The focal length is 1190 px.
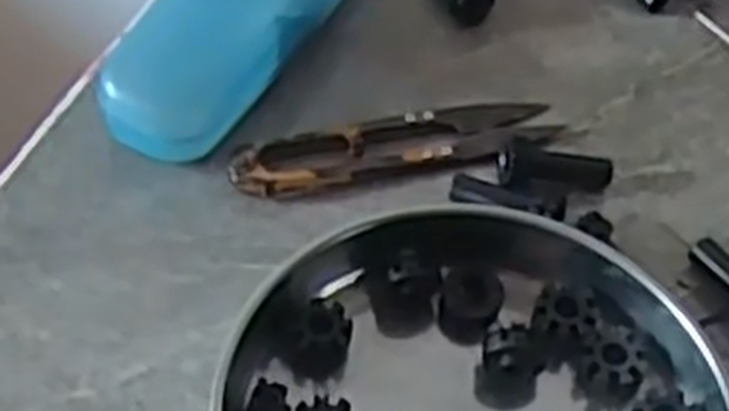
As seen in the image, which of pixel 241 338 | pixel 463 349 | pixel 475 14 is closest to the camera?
pixel 241 338

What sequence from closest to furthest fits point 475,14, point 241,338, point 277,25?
1. point 241,338
2. point 277,25
3. point 475,14

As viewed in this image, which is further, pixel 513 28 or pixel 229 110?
pixel 513 28

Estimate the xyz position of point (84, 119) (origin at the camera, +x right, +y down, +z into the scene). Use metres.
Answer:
(-0.101, -0.031, 0.425)

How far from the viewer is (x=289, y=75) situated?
17.62 inches

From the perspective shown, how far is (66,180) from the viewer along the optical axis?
0.406m

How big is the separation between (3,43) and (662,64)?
867 mm

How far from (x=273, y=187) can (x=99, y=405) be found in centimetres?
9.4

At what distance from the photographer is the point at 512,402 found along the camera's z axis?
367 mm

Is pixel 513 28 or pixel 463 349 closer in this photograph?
pixel 463 349

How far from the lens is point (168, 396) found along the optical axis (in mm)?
355

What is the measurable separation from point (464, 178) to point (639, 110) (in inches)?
3.39

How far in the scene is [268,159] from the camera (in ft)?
1.332

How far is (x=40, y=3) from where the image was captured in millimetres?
989

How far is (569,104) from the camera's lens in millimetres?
446

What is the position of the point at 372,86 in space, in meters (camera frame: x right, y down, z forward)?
(0.003, -0.044, 0.441)

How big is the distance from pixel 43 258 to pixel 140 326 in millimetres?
44

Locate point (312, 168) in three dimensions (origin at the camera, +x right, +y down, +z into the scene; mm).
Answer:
(-18, -13, 405)

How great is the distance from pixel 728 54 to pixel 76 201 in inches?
10.12

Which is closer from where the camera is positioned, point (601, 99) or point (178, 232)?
point (178, 232)

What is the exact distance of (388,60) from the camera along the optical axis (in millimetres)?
454

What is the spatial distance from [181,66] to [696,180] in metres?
0.185

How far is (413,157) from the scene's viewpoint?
41.5cm
